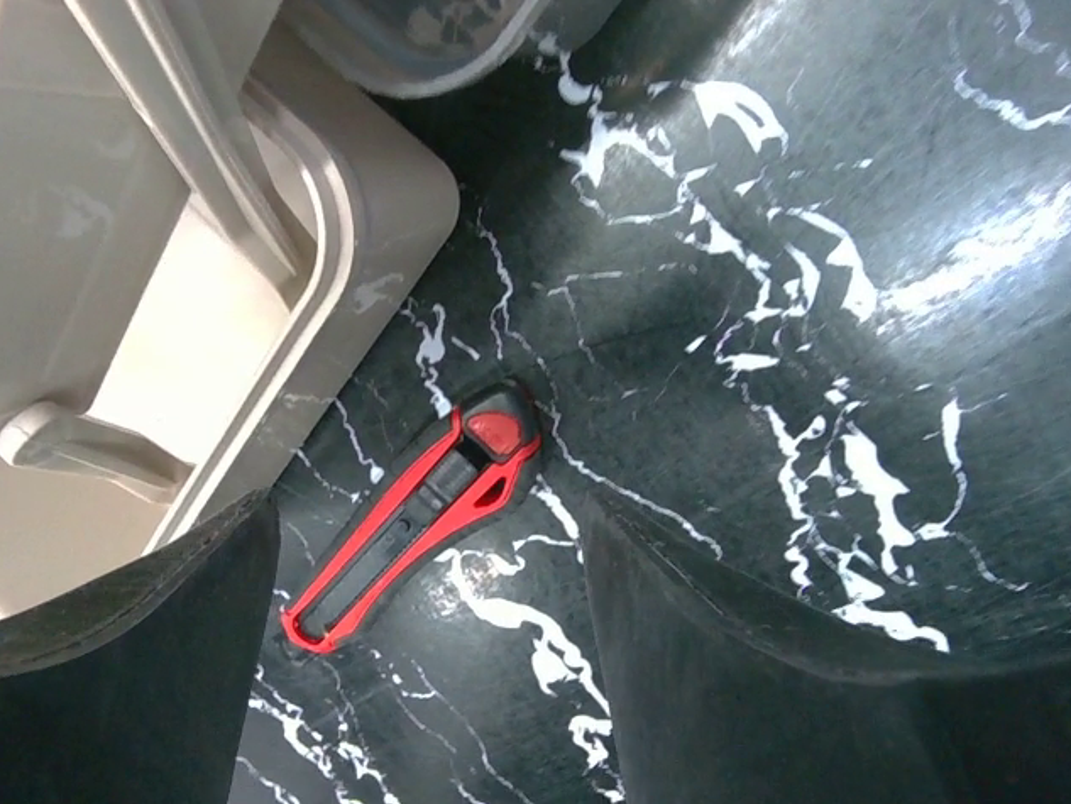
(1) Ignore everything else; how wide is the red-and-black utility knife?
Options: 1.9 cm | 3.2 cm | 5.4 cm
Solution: 3.2 cm
